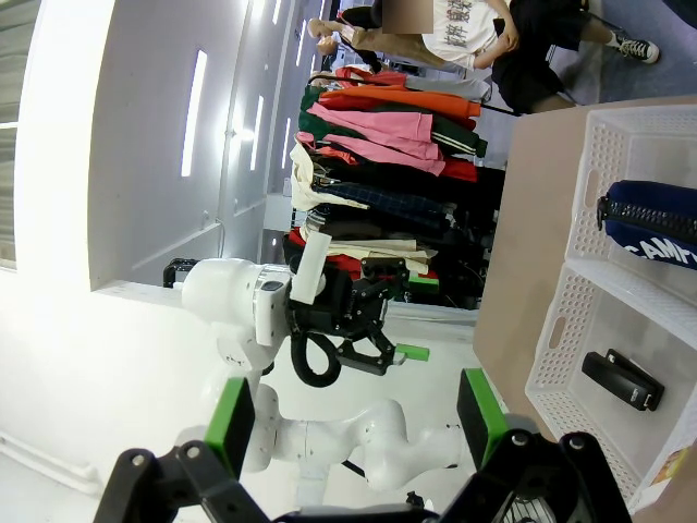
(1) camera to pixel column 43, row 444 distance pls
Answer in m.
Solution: approx. 1.96m
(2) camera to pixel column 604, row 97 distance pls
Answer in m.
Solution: approx. 1.46m
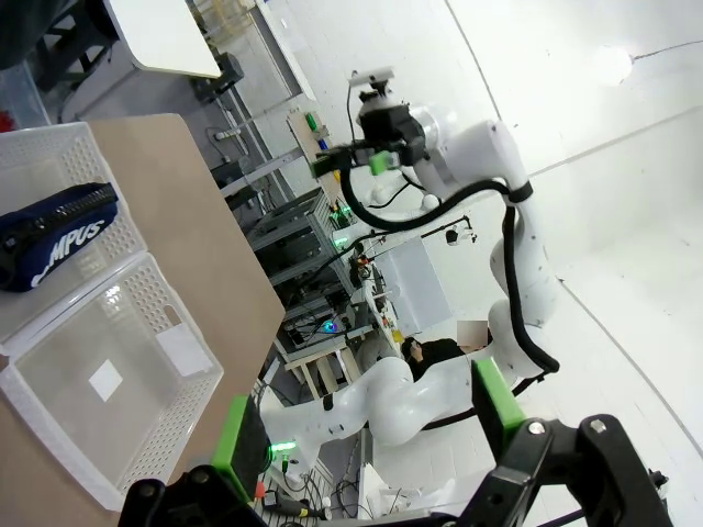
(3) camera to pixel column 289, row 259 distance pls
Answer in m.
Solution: approx. 2.70m
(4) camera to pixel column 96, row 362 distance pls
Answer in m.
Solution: approx. 0.42m
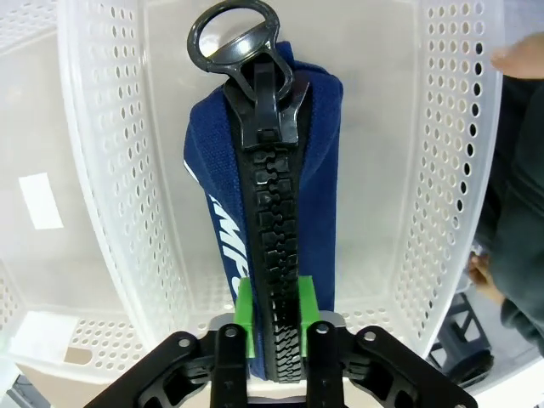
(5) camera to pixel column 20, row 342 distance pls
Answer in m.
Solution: approx. 0.22m
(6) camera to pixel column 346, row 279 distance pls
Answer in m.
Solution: approx. 0.26m
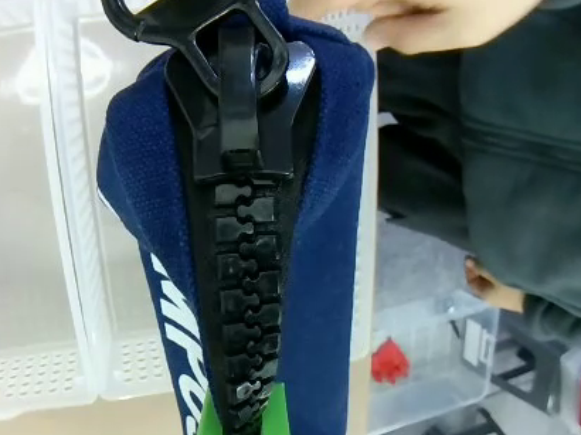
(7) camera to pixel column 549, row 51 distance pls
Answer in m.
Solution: approx. 0.37m
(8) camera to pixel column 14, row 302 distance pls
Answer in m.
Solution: approx. 0.37m
